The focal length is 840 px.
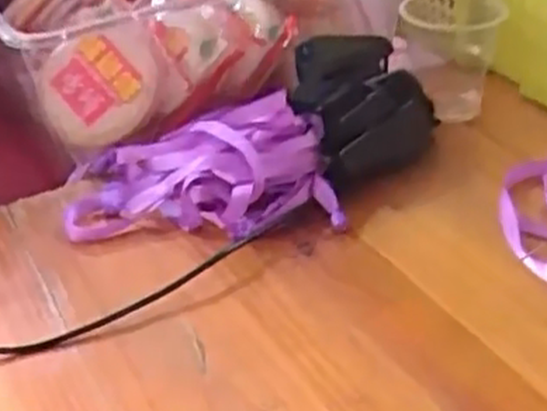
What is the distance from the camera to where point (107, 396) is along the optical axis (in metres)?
0.38

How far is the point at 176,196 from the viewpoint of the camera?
0.49 m

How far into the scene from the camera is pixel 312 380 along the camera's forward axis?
0.38m

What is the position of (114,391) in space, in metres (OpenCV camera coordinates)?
(-0.072, 0.085, 0.382)

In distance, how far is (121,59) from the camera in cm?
56.7

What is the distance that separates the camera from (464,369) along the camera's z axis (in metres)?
0.37

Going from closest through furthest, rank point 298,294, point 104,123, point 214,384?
point 214,384
point 298,294
point 104,123

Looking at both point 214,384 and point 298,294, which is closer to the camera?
point 214,384

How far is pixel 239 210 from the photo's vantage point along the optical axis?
0.47m

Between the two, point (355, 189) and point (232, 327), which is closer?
point (232, 327)

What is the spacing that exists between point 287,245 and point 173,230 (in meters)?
0.07

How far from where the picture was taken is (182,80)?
0.59 m

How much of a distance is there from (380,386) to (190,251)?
0.15 metres

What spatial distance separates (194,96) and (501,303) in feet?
0.94

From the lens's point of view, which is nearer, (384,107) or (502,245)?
(502,245)

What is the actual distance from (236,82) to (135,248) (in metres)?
0.17

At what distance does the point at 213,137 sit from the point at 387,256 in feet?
0.41

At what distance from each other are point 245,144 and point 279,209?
0.04 m

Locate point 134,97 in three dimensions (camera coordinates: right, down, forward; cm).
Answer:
(-9.2, -7.1, 56.0)

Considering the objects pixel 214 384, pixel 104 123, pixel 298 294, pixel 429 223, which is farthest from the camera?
pixel 104 123

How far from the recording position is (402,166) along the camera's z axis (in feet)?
1.71

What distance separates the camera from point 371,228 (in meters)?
0.47

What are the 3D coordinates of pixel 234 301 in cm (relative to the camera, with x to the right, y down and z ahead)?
(-2.0, 5.0, 43.0)
